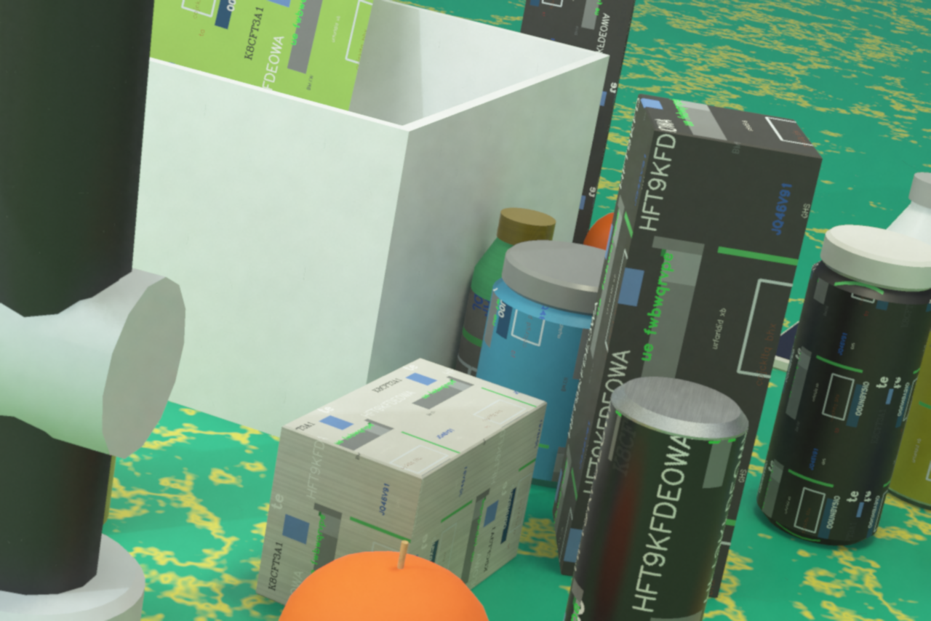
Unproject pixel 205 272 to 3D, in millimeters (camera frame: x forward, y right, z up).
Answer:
(990, -129, 19)

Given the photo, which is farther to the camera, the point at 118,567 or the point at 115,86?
the point at 118,567

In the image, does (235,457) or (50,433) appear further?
(235,457)

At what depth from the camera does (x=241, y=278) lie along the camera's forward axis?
3.224 feet

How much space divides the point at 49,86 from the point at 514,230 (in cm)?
42.3

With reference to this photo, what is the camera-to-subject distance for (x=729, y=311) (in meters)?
0.863

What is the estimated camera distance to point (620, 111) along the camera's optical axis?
186.7 cm

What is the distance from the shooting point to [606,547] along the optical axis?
75.4cm

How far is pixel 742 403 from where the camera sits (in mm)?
877

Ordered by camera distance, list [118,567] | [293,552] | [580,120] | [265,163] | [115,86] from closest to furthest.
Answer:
[115,86]
[118,567]
[293,552]
[265,163]
[580,120]

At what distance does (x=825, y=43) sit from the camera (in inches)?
96.56

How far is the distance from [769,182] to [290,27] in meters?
0.418

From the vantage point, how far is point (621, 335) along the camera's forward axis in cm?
86.6

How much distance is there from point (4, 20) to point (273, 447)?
1.203 feet

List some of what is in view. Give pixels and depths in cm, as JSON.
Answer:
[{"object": "jar", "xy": [848, 386], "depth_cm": 95.6}]

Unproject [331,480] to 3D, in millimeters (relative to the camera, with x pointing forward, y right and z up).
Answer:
(804, -54, -69)

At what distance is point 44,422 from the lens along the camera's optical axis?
0.702m
